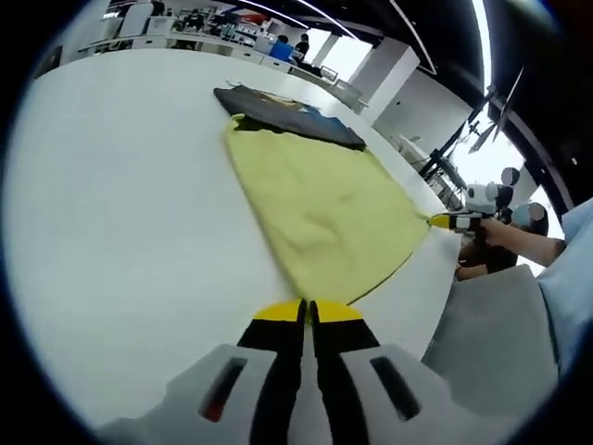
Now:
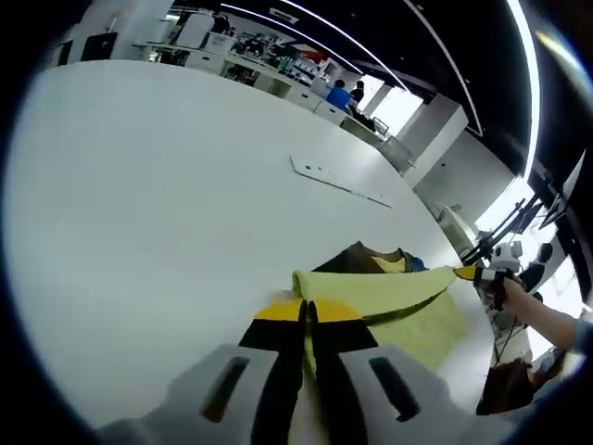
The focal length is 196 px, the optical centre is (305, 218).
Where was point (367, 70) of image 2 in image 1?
[312, 24]
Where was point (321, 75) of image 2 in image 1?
[265, 35]
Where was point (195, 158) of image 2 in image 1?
[164, 83]
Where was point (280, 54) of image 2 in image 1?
[221, 22]
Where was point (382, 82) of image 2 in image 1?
[328, 33]
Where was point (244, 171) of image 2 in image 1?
[195, 85]
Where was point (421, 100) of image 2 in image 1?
[370, 46]
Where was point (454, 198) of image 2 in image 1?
[413, 133]
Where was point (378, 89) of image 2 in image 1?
[325, 40]
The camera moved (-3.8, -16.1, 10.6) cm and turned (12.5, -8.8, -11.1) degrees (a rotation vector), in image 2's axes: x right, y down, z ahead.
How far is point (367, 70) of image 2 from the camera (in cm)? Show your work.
Same point in image 1: (312, 24)
Lens distortion: too large to triangulate
Depth by eye ≈ 499.1 cm
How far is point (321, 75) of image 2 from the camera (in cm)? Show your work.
Same point in image 1: (265, 35)
Lens distortion: too large to triangulate
Depth by eye ≈ 386.8 cm
